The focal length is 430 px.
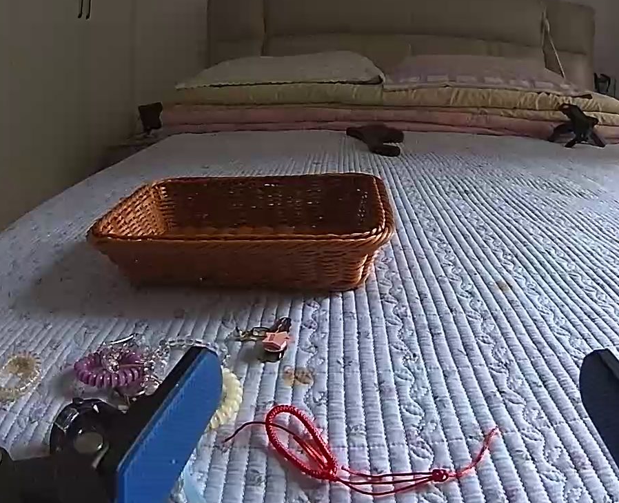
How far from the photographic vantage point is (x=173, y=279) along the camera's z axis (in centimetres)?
38.1

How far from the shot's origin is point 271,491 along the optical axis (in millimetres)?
195

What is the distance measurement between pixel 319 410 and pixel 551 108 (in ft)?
4.45

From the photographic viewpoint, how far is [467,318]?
1.055 ft

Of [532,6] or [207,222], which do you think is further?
[532,6]

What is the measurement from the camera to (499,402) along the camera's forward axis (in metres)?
0.23

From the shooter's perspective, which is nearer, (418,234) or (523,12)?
(418,234)

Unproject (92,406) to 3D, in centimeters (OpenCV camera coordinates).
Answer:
(-12.5, 8.5, 20.3)

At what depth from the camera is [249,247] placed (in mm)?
333

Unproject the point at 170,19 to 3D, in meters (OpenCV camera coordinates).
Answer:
(-0.781, -1.157, 1.883)

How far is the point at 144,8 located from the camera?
6.126 ft

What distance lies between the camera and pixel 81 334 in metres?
0.33

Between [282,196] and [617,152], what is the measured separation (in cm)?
112.3

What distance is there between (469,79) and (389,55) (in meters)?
0.54

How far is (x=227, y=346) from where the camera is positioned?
1.023ft

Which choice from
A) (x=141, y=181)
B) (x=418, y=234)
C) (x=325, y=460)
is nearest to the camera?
(x=325, y=460)

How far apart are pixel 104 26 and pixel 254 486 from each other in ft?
7.02

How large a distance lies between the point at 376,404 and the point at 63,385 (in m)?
0.23

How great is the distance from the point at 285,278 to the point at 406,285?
11.0 centimetres

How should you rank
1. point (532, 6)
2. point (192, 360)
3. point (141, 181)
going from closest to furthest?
point (192, 360)
point (141, 181)
point (532, 6)

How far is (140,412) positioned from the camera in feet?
0.27

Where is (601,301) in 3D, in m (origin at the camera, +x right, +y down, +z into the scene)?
(0.263, 0.051, 0.319)
